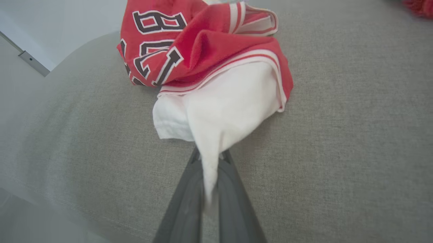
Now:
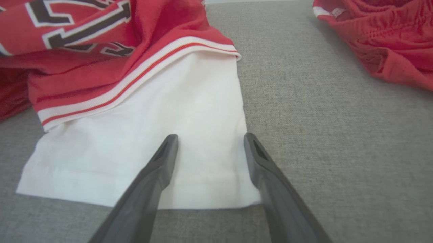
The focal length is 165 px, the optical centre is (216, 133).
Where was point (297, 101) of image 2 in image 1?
[360, 33]
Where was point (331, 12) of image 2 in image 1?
out of view
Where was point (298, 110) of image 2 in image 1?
[362, 38]
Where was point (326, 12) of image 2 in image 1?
out of view
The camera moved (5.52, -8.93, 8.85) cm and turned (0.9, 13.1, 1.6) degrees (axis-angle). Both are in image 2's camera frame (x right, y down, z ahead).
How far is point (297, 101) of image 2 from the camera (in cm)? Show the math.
Same point in image 1: (360, 33)
Lens distortion: too large to triangulate
Depth by eye ~ 12.0 cm
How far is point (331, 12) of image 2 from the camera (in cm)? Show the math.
Same point in image 1: out of view, so can't triangulate
Depth by eye ~ 17.1 cm
